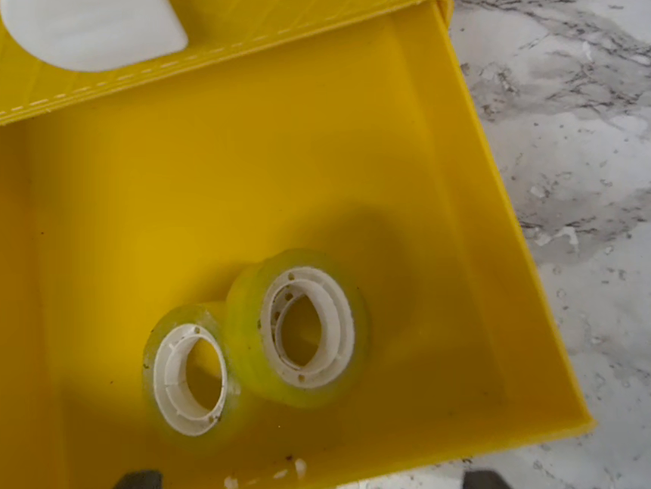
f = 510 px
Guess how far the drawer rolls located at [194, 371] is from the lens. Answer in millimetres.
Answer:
Somewhere near 200 millimetres.
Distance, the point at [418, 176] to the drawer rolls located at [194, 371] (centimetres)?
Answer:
~11.6 centimetres
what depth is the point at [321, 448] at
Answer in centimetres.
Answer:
Around 19.5 centimetres.
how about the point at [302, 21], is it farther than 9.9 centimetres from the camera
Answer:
Yes.
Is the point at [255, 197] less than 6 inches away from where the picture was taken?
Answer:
No.
